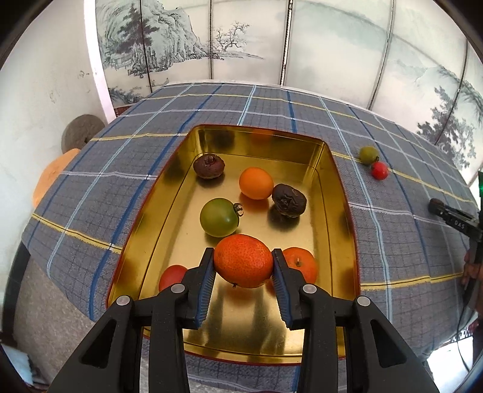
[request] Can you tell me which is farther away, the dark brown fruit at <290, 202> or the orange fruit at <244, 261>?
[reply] dark brown fruit
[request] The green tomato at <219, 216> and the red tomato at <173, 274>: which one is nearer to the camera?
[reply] red tomato
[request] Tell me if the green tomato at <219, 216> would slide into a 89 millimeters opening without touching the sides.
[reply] yes
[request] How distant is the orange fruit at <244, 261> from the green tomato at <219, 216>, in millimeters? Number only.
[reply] 66
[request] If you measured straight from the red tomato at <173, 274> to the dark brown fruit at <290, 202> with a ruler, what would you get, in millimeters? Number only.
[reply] 123
